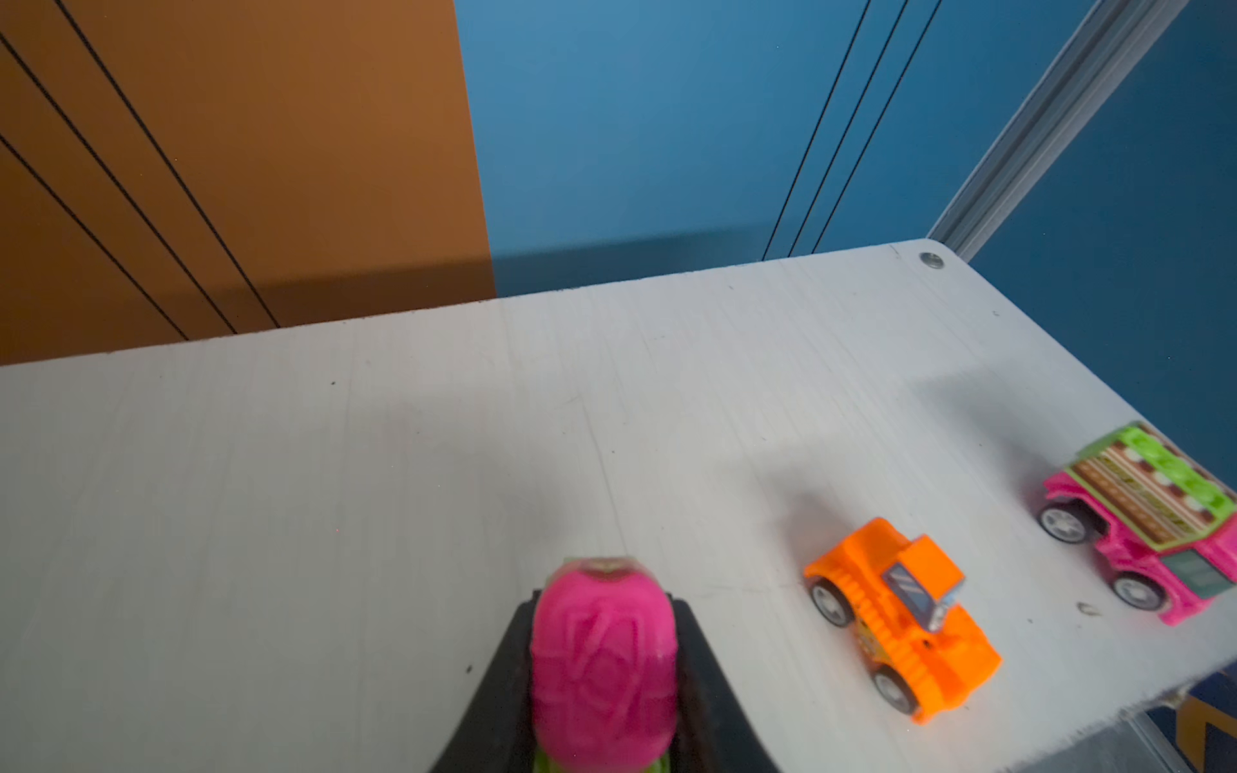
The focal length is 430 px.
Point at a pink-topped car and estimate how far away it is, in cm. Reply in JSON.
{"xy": [602, 670], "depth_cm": 7.1}
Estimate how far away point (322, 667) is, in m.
0.117
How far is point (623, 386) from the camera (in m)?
0.181
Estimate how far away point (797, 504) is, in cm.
15.5
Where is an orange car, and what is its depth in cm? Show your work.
Pixel: (902, 616)
Edges: (862, 653), (964, 575)
Apparent span = √((964 − 862)² + (653 − 575)²) = 128 px
True span ≈ 3.4 cm
Distance from the camera = focal length × true span ÷ apparent span = 430 × 3.4 ÷ 128 = 11.4 cm
